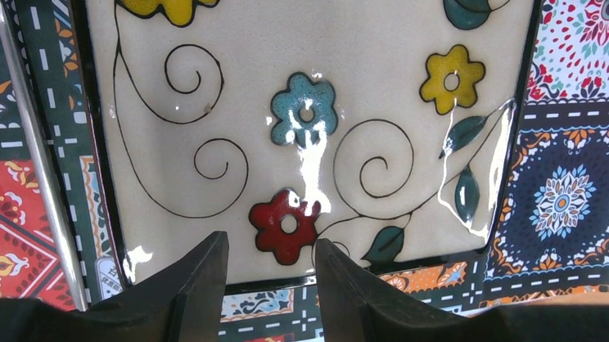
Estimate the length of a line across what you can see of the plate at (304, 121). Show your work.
Real size ≈ 21.2 cm
Opposite edges: (96, 142), (512, 142)
Size in pixels = 512 − 96 = 416 px
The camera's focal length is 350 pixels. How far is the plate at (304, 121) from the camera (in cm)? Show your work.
Distance = focal length × real size ÷ size in pixels = 350 × 21.2 ÷ 416 = 17.8 cm
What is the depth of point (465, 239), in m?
0.206
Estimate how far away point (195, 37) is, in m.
0.153
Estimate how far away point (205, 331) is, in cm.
10.2
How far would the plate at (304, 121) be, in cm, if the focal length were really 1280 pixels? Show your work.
Distance = focal length × real size ÷ size in pixels = 1280 × 21.2 ÷ 416 = 65.2 cm
